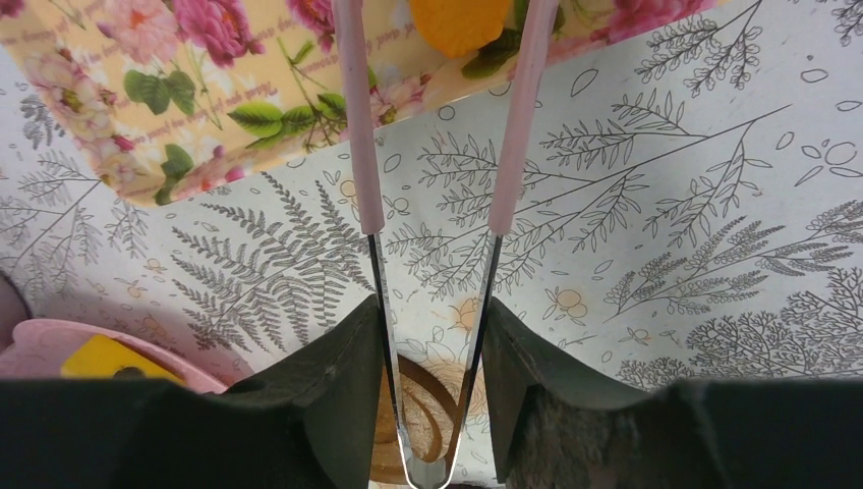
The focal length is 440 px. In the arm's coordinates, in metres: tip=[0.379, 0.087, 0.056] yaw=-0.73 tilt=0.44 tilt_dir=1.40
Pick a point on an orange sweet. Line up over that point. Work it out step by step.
Orange sweet: at (459, 24)
Going straight down, the gripper lands at: (463, 235)
Offset right in the image ≈ 0.000 m
Offset up in the image ≈ 0.084 m
Image right, in the arm's axes = (cos(yaw), sin(yaw)) = (cos(-0.73), sin(-0.73)) = (0.745, -0.667)
Image up, in the arm's axes = (-sin(yaw), cos(yaw)) = (0.667, 0.745)
Move = offset right × image right + offset up × image up = 0.000 × (0.745, -0.667) + 0.084 × (0.667, 0.745) = (0.056, 0.063) m
Target = tip + move = (0.379, 0.087) + (0.056, 0.063) = (0.435, 0.150) m
Distance to move = √(0.056² + 0.063²) = 0.084 m
Lined up before moving (within 0.02 m)? 0.084 ≥ 0.02, so no
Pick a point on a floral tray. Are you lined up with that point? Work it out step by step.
Floral tray: at (189, 86)
Going straight down, the gripper lands at: (463, 235)
Offset right in the image ≈ -0.118 m
Offset up in the image ≈ 0.061 m
Image right, in the arm's axes = (cos(yaw), sin(yaw)) = (cos(-0.73), sin(-0.73)) = (0.745, -0.667)
Image up, in the arm's axes = (-sin(yaw), cos(yaw)) = (0.667, 0.745)
Move = offset right × image right + offset up × image up = -0.118 × (0.745, -0.667) + 0.061 × (0.667, 0.745) = (-0.047, 0.124) m
Target = tip + move = (0.379, 0.087) + (-0.047, 0.124) = (0.332, 0.211) m
Distance to move = √((-0.047)² + 0.124²) = 0.133 m
Lined up (within 0.02 m)? 0.133 ≥ 0.02, so no
